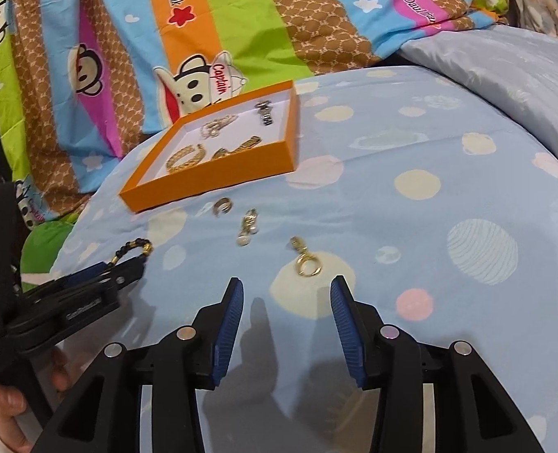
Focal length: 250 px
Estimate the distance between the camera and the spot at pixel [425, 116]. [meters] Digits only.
0.219
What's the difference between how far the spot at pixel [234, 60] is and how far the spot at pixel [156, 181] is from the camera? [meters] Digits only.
0.226
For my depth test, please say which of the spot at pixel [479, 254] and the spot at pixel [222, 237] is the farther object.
spot at pixel [222, 237]
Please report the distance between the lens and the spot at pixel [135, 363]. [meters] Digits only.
0.065
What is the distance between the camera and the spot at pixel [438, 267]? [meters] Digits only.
0.119
